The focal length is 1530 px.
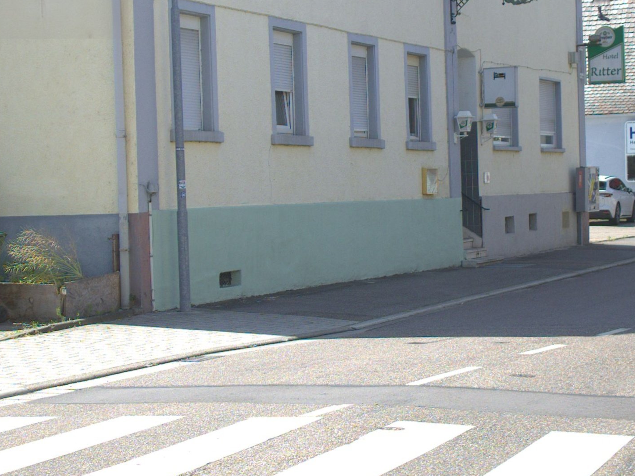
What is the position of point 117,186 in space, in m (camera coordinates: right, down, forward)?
(-2.44, -0.63, 18.68)

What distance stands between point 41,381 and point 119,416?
8.05 feet

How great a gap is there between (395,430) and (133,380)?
4227 mm

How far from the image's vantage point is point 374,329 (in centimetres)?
1749

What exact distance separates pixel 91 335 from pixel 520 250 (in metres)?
15.8

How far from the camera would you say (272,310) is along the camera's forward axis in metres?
19.2

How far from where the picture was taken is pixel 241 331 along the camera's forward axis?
1688 centimetres

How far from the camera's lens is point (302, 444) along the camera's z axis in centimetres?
897

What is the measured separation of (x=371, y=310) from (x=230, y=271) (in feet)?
6.87

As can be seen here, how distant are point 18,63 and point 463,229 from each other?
35.7 feet

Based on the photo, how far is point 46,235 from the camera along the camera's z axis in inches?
721

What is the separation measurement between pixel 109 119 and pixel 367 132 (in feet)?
22.0

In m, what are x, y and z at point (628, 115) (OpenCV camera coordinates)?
(11.06, -4.31, 54.75)

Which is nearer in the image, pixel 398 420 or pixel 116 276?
pixel 398 420

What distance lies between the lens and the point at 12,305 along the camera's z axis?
58.5 ft

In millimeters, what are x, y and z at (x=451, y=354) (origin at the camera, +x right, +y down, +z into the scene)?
(1225, 1059, 14064)

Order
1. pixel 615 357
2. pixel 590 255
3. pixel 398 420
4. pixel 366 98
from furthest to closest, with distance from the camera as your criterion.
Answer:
pixel 590 255 > pixel 366 98 > pixel 615 357 > pixel 398 420

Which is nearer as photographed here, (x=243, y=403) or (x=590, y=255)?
(x=243, y=403)

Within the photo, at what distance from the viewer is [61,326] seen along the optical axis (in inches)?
665

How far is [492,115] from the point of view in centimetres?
2952

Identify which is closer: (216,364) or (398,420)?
(398,420)

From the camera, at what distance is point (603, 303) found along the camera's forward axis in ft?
65.2

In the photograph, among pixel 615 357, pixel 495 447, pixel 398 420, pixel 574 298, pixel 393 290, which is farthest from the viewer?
pixel 393 290
